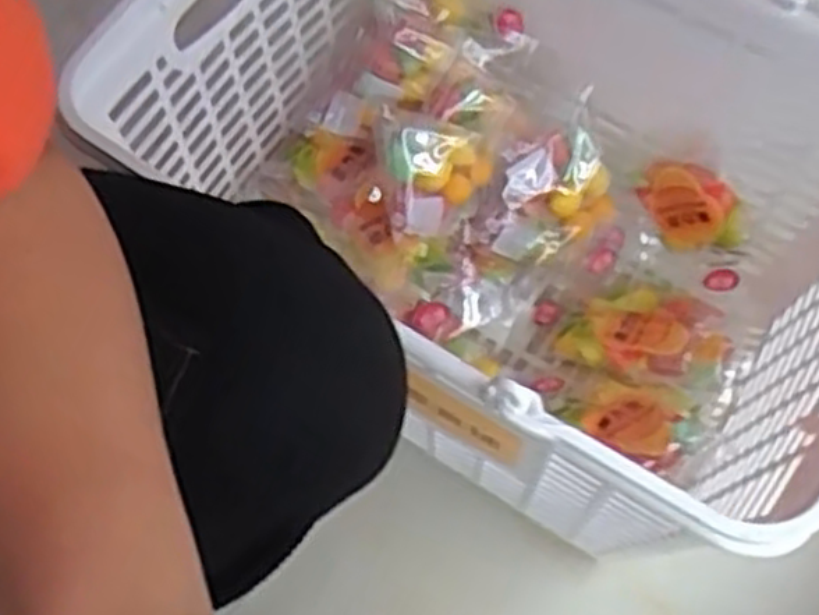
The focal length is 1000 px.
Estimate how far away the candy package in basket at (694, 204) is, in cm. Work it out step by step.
Edges: (639, 201), (740, 201)
Actual size ≈ 7.0 cm
Size in pixels = 740 - 639 = 101 px
Depth = focal length * actual size / size in pixels = 1000 * 7.0 / 101 = 69.3 cm
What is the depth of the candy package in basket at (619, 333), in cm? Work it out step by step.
Edges: (533, 325), (731, 341)
Actual size ≈ 13.2 cm
Size in pixels = sqrt((731 - 533)^2 + (341 - 325)^2) = 199 px
Depth = focal length * actual size / size in pixels = 1000 * 13.2 / 199 = 66.3 cm
